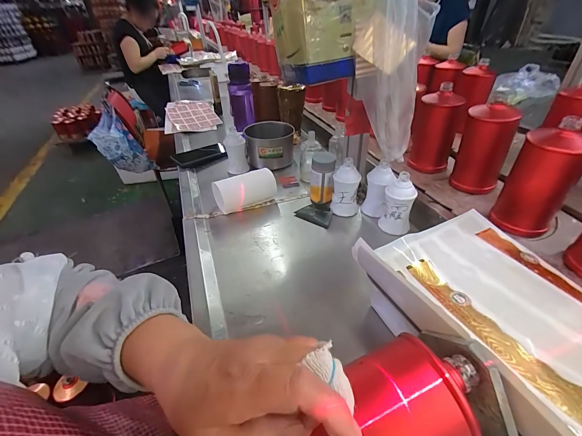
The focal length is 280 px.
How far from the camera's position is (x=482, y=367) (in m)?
0.23

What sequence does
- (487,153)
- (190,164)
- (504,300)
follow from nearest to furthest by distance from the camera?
1. (504,300)
2. (487,153)
3. (190,164)

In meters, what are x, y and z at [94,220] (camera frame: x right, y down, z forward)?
(-1.208, 0.018, 1.739)

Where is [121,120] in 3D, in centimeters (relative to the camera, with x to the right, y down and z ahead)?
(-74.4, -43.0, 124.4)

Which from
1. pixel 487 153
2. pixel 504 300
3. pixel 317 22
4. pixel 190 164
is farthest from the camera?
pixel 190 164

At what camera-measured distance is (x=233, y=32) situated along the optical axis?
217.3 centimetres

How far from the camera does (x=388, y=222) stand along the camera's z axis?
559mm

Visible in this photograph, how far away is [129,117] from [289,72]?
4.699ft

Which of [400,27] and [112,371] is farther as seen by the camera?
[400,27]

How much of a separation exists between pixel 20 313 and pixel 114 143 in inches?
45.10

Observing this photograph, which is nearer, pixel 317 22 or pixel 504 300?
pixel 504 300

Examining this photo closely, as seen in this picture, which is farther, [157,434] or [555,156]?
[555,156]

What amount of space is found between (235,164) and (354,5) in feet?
1.49

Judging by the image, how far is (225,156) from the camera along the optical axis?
818mm

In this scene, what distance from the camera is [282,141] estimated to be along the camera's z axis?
0.73m

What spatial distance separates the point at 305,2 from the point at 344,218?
0.38 metres

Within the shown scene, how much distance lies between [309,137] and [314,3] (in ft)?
0.99

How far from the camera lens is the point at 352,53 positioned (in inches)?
17.62

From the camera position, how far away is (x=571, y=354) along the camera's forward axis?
1.013 feet

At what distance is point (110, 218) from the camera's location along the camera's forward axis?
1728 millimetres

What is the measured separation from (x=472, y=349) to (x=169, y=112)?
1.15 metres

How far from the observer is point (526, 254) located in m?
0.43

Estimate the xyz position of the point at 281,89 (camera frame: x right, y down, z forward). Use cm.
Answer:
(-2.9, -40.4, 88.8)
